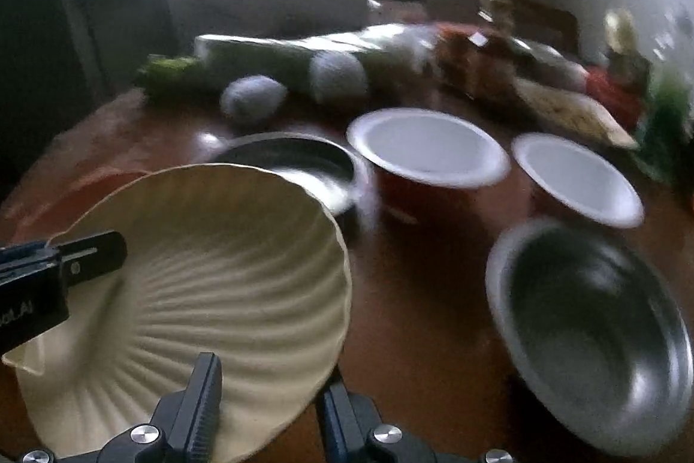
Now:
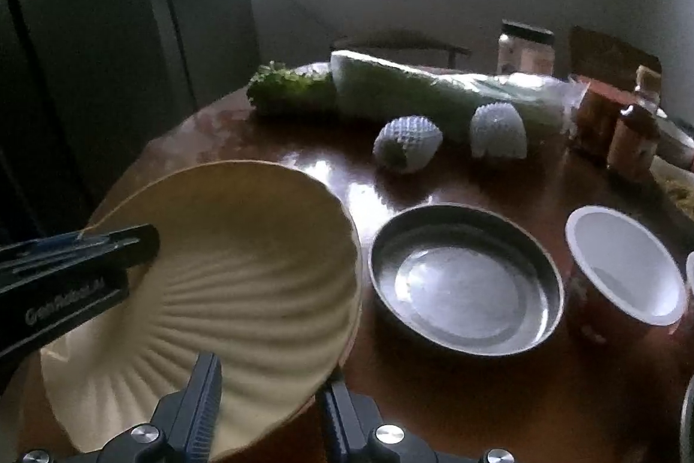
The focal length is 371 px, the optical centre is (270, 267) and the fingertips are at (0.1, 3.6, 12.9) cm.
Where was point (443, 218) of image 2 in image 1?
[266, 148]
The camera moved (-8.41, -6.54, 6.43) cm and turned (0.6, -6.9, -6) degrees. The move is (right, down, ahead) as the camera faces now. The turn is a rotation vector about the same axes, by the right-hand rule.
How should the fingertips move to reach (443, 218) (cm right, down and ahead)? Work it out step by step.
Same point in image 1: (266, 148)
Lens distortion: too large to triangulate
Estimated depth ≈ 26.1 cm
Right of the camera ≈ 13.3 cm
Down from the camera ≈ -3.8 cm
Offset = (right, down, depth) - fingertips = (13.3, -3.8, 26.1) - (0.1, 3.6, 12.9) = (13.2, -7.4, 13.2) cm
Between the fingers? no
